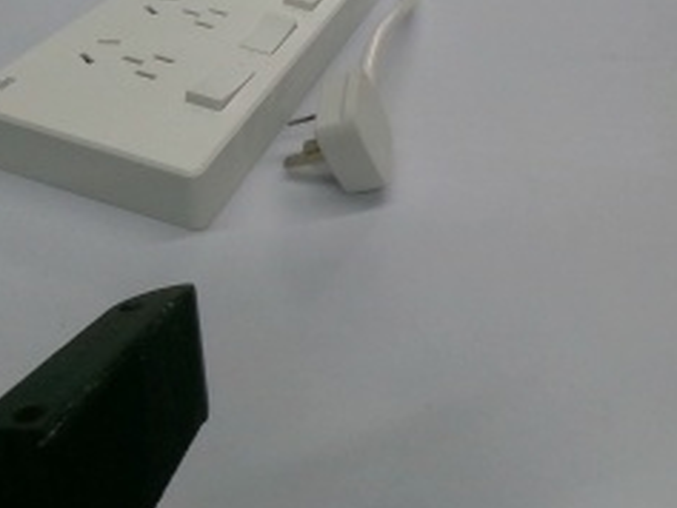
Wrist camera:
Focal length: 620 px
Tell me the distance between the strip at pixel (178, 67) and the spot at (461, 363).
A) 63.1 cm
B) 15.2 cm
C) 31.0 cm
B
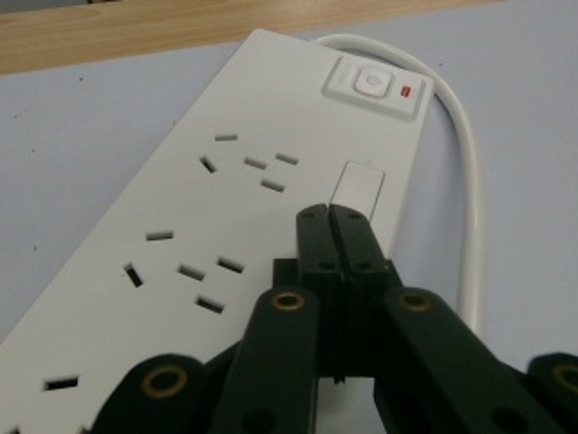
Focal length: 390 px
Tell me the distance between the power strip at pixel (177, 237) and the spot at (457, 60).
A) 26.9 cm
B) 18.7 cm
B
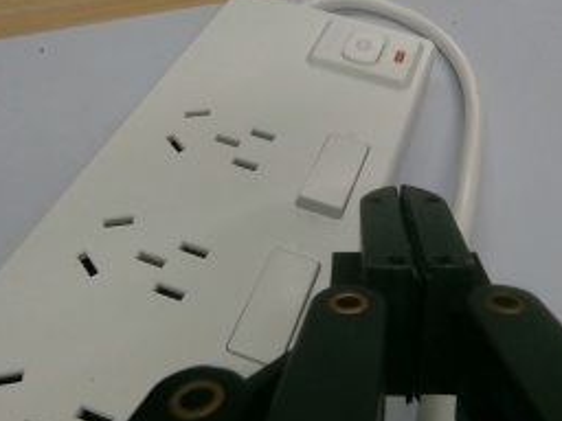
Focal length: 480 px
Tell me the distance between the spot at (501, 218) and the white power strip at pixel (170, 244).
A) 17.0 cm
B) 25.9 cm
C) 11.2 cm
C
